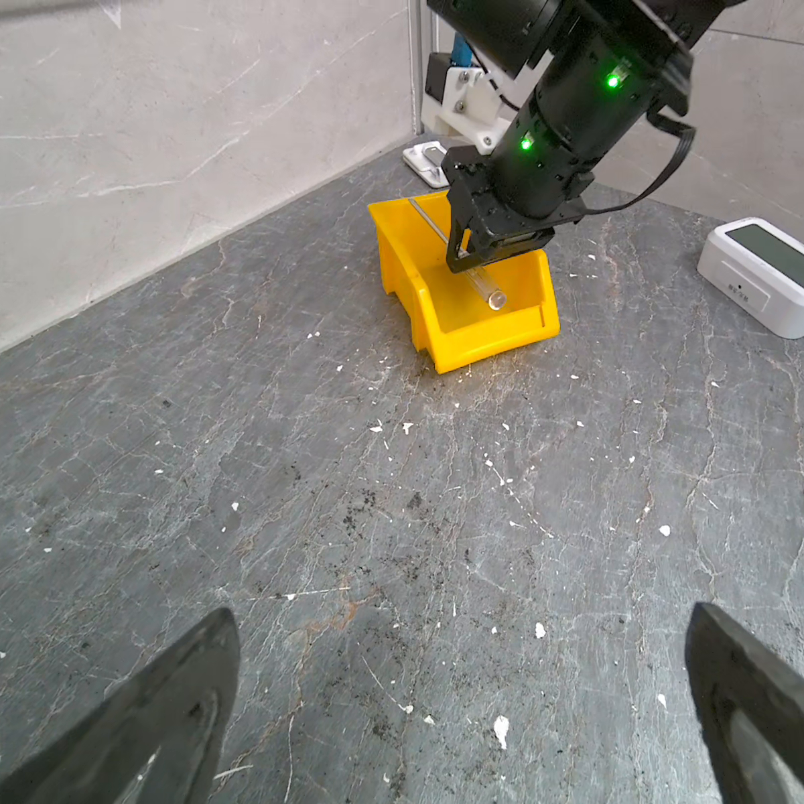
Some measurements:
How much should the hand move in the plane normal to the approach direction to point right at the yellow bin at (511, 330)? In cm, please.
4.4 cm to the right, 4.9 cm down.
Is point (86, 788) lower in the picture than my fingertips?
Yes.
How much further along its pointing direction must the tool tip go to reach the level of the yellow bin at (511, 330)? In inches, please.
About 12.6 in.
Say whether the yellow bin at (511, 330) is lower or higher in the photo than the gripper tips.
Higher.
